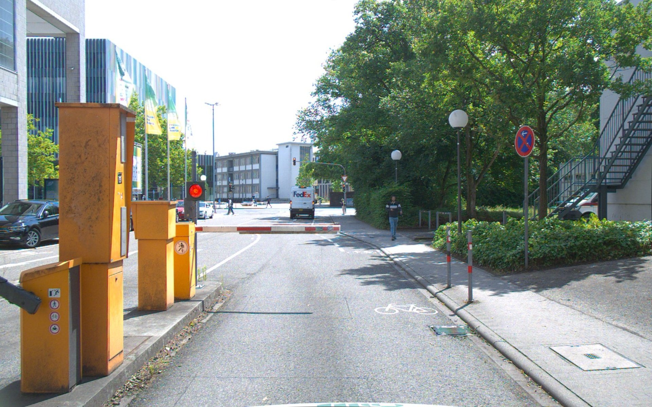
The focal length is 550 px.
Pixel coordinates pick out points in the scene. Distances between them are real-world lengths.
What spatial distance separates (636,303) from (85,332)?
6736 mm

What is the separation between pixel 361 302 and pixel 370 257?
6.78m

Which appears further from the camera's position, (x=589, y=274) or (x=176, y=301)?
(x=589, y=274)

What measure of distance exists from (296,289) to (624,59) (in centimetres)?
902

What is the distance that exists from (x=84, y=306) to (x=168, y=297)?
8.83 ft

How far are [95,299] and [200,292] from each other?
13.3 feet

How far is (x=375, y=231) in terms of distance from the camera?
26273 millimetres

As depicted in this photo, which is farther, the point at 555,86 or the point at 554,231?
the point at 555,86

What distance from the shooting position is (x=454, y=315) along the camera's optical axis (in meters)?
7.53

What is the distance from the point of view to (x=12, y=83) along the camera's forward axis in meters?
20.5

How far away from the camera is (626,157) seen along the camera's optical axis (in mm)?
17802

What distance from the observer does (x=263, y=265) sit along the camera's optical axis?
521 inches

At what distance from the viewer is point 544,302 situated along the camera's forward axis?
7.84 m

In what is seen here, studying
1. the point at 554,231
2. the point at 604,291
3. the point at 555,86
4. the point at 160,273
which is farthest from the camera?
the point at 555,86

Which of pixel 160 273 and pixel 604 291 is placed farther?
pixel 604 291

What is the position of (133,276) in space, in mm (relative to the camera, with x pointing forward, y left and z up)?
(10812, 3898, -1439)

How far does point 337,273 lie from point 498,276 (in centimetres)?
330

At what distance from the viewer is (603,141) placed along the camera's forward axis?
18101mm

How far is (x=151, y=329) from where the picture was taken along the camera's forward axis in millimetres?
6059

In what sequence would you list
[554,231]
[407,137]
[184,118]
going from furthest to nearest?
[184,118] → [407,137] → [554,231]

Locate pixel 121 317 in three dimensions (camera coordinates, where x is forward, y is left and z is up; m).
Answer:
(4.51, 1.72, -0.92)

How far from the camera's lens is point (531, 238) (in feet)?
37.7

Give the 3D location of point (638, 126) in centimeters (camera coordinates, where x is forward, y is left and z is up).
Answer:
(1803, -1012, 232)
